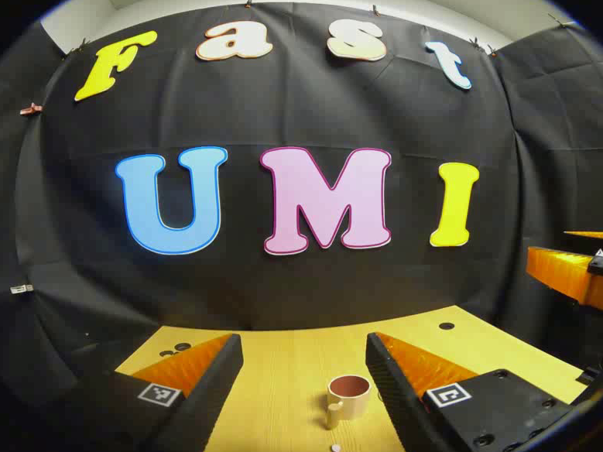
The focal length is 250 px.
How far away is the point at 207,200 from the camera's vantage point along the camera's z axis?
60.9 cm

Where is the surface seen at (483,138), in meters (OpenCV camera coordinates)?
(0.647, -0.357, 0.660)

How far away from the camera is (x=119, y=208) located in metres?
0.570

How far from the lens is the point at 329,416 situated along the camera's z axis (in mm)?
295

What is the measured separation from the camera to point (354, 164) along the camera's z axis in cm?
63.8

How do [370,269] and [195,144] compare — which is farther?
[370,269]

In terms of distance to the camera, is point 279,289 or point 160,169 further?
point 279,289

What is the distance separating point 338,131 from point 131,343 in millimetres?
1022

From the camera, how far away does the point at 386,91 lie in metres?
0.620

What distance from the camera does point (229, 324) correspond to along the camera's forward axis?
0.694 meters

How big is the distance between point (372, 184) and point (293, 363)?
586 mm

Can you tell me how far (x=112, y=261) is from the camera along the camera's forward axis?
0.589 meters

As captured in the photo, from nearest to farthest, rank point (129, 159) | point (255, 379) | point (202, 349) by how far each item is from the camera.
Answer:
point (202, 349) → point (255, 379) → point (129, 159)

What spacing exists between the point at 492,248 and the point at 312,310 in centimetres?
70.4

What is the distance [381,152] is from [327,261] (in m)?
0.377

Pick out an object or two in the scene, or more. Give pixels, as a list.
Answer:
- desktop (283, 423)

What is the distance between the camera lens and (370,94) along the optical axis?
0.613m

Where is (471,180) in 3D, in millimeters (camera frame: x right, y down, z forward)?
(571, -175, 682)
